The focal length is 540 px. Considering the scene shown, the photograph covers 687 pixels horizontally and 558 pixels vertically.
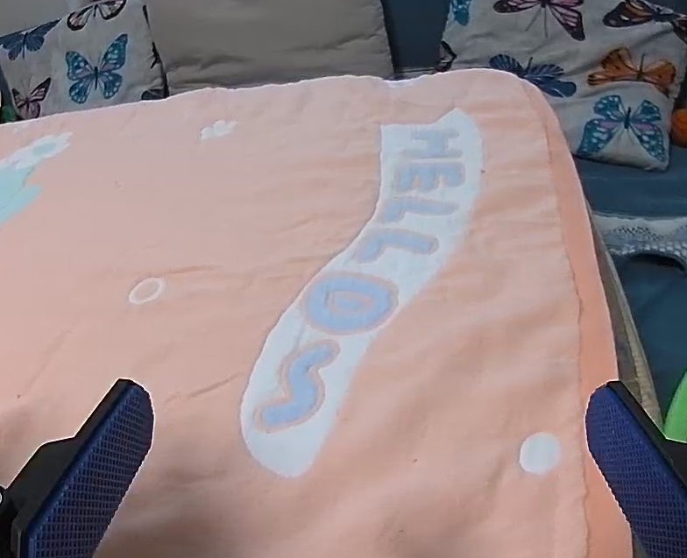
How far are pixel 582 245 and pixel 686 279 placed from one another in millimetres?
500

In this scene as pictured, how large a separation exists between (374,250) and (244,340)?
11.1cm

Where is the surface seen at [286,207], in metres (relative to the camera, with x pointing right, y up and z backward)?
(-0.044, 0.056, -0.420)

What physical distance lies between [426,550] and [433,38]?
1.228 metres

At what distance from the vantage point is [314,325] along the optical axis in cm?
31.6

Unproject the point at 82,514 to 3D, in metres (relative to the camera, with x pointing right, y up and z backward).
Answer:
(-0.045, -0.041, -0.079)

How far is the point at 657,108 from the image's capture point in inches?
39.01

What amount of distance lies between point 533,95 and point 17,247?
550 millimetres

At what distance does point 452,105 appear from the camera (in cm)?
53.9

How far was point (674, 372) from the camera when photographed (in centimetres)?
57.9

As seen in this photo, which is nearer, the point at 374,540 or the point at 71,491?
the point at 71,491

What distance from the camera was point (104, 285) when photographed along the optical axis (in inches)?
14.49

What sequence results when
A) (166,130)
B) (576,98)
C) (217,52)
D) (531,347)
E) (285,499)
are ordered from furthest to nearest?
(217,52) → (576,98) → (166,130) → (531,347) → (285,499)

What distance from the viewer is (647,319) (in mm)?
655

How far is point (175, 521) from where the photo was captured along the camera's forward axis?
0.729 feet

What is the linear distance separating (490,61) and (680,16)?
1.673 ft

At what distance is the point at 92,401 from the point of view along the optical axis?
28.2 centimetres

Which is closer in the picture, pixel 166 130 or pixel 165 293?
pixel 165 293

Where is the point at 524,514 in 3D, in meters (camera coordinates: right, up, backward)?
(0.075, -0.102, -0.206)

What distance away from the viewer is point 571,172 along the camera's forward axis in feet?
1.382

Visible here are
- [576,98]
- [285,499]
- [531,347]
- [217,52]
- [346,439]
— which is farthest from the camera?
[217,52]

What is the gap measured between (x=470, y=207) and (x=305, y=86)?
1.073 ft
